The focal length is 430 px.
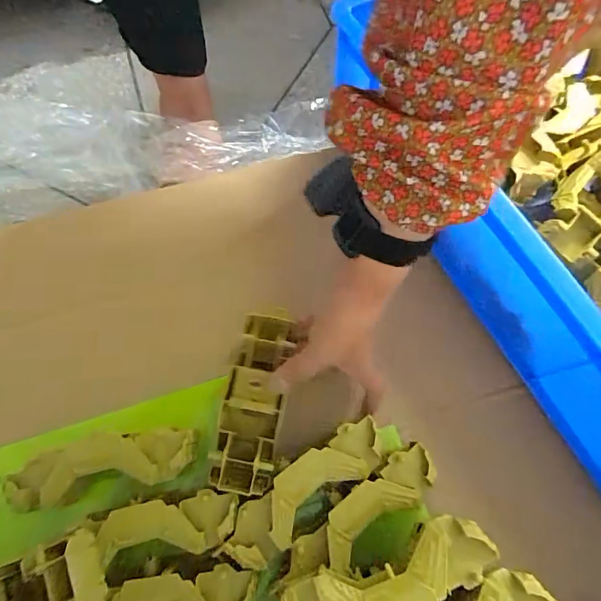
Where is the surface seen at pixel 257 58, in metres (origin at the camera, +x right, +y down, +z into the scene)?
(-0.079, -0.449, 0.791)

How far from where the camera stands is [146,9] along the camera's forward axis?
21.04 inches

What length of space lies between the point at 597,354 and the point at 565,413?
100 mm

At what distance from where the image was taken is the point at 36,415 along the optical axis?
1.624 ft

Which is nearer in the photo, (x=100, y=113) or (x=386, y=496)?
(x=386, y=496)

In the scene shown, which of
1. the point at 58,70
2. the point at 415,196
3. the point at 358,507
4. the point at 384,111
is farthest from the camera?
the point at 58,70

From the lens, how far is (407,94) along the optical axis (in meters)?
0.226

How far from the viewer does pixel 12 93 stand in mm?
702

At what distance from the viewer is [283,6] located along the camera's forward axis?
798 millimetres

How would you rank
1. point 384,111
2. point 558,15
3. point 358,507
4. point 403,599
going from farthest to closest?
point 358,507, point 403,599, point 384,111, point 558,15

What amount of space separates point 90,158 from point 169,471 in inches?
18.08

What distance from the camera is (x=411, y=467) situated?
378 millimetres

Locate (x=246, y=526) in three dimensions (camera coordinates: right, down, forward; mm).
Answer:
(-46, 192, 362)

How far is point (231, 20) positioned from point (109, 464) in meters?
0.781

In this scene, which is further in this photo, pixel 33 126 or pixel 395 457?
pixel 33 126

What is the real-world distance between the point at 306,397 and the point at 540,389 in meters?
0.230

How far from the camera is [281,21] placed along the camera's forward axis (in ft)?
2.610

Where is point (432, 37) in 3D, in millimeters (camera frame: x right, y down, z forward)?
(63, -126, 203)

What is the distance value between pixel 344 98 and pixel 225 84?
61.4 centimetres

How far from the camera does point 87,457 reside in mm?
375

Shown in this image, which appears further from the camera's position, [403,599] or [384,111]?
[403,599]

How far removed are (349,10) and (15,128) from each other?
541 millimetres

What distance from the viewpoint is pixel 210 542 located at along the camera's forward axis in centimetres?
35.5
